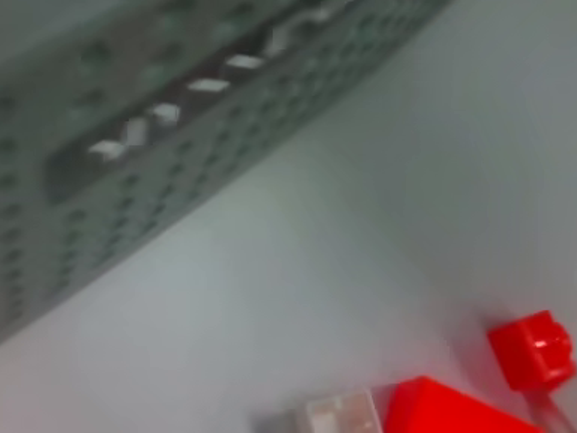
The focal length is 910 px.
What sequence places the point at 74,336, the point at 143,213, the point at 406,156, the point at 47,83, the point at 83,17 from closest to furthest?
the point at 83,17, the point at 47,83, the point at 143,213, the point at 74,336, the point at 406,156

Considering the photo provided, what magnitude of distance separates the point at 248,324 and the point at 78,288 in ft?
0.144

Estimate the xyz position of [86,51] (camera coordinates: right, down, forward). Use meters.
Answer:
(-0.018, -0.015, 0.082)

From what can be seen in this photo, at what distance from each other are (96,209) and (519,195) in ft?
0.464

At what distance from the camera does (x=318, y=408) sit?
20.4cm

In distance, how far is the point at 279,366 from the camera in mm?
214

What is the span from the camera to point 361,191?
0.765ft

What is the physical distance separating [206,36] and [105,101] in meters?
0.014

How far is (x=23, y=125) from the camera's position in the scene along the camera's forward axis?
0.088 metres

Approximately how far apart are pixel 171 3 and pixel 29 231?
50 millimetres

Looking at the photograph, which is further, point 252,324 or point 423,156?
point 423,156

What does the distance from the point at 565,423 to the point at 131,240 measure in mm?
112

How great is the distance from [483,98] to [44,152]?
174 mm

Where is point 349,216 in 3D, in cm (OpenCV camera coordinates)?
(1.5, 0.0, 23.0)

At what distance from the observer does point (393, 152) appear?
23.9cm

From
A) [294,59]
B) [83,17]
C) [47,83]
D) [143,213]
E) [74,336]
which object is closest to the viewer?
[83,17]

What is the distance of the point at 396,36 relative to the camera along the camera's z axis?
0.205 metres

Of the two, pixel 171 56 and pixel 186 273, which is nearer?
pixel 171 56

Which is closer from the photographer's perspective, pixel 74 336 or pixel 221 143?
pixel 221 143

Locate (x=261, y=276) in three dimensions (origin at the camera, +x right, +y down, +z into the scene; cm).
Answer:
(-0.6, 1.4, 21.9)

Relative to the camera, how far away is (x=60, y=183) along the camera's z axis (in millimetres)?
113

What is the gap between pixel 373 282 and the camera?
227 mm

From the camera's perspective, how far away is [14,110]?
83 mm
